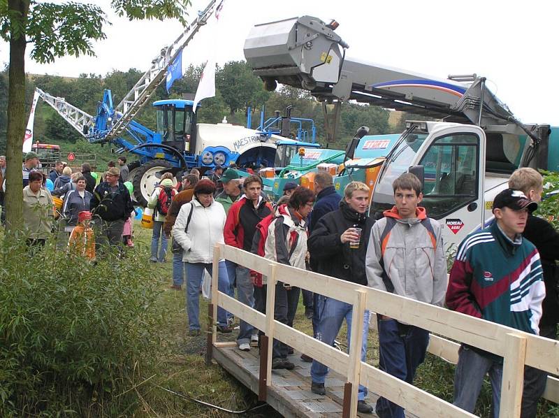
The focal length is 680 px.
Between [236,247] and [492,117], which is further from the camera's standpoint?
[492,117]

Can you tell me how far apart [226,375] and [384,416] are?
255 centimetres

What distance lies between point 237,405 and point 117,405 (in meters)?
1.25

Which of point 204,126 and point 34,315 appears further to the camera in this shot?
point 204,126

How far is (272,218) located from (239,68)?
51.9m

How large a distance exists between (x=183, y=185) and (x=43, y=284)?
609 centimetres

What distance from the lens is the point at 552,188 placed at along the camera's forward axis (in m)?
5.79

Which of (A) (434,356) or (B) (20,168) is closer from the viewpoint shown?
(A) (434,356)

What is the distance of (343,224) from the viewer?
518 centimetres

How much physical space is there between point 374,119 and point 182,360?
1348 inches

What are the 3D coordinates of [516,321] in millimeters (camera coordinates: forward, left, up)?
(3703, -1297, -615)

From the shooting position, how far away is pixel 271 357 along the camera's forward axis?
17.8ft

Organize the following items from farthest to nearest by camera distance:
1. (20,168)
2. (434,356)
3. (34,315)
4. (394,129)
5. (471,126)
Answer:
(394,129)
(471,126)
(20,168)
(434,356)
(34,315)

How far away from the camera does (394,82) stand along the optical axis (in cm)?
1136

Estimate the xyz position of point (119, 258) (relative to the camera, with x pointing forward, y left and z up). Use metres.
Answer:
(5.27, 1.25, -0.38)

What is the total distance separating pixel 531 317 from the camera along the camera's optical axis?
372 cm

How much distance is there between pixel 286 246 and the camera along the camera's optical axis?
6.11m

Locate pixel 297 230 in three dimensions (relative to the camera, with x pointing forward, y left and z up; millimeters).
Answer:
(6160, -163, -194)

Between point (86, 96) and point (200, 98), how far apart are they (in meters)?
52.0

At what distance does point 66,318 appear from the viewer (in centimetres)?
458

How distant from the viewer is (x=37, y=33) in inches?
259

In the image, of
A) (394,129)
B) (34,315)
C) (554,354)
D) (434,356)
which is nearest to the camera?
(554,354)

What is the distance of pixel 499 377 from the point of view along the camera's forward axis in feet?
12.3
